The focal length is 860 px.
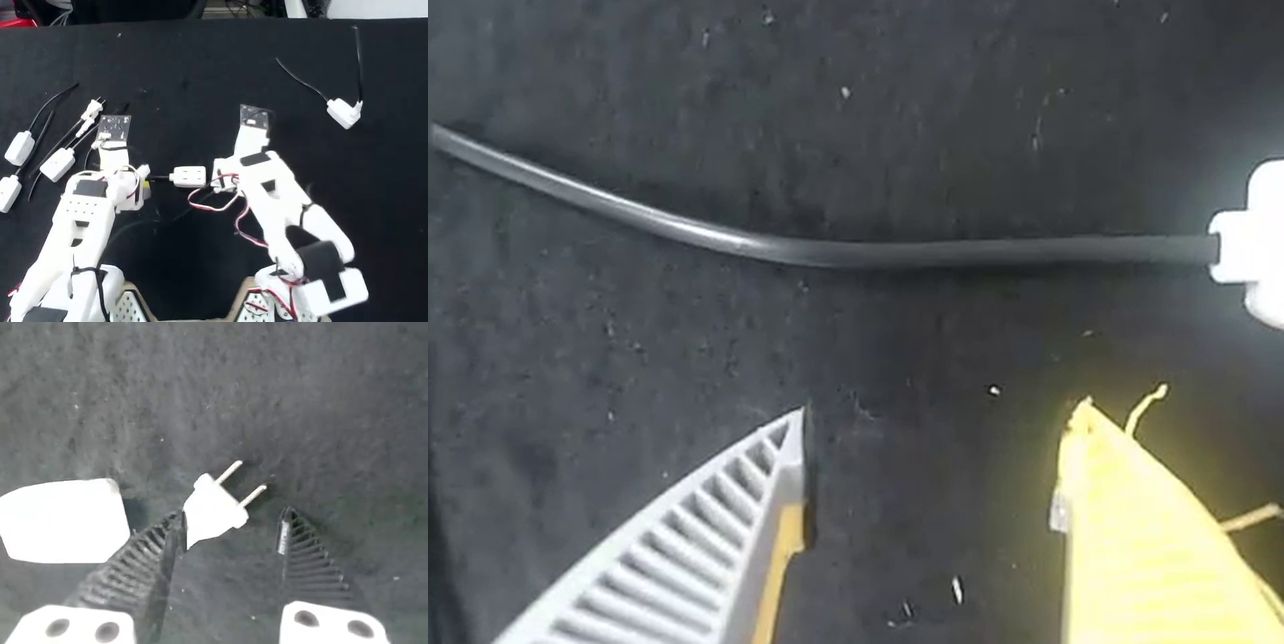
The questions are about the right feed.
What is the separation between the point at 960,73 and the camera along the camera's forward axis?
5.81 inches

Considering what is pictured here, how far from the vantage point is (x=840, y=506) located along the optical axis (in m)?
0.153

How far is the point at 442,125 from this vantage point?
0.148 m

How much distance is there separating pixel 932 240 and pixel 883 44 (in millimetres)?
35

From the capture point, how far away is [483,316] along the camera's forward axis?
150mm

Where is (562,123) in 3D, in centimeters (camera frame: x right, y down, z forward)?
(-4.9, -3.3, 14.8)

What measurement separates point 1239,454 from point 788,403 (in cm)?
8.2

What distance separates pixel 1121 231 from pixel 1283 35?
44 mm

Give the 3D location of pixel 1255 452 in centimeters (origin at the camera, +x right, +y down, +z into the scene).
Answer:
(7.2, 2.4, 15.2)

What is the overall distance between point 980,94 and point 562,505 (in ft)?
0.333

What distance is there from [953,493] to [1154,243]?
5.7cm

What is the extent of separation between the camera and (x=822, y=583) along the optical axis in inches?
6.05

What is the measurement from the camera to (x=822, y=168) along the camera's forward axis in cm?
14.8

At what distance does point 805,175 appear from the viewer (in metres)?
0.149

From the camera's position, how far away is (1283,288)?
0.446 ft

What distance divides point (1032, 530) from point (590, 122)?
0.105 meters

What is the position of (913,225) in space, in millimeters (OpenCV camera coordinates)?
(10, -17, 149)

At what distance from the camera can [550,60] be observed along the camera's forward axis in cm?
14.8
